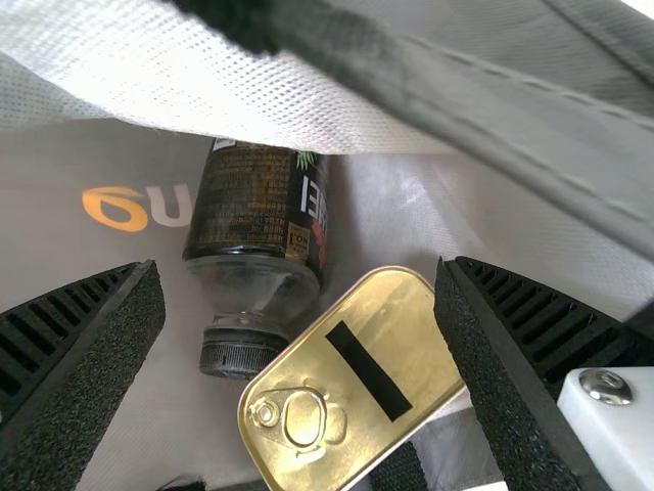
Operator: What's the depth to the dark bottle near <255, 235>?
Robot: 0.179 meters
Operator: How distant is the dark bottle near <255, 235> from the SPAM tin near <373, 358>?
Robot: 0.074 meters
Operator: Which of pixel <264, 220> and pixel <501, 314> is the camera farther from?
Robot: pixel <264, 220>
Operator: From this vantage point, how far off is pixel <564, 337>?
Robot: 0.078 meters
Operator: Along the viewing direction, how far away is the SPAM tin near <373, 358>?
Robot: 0.170 meters
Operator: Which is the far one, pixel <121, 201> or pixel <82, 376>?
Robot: pixel <121, 201>
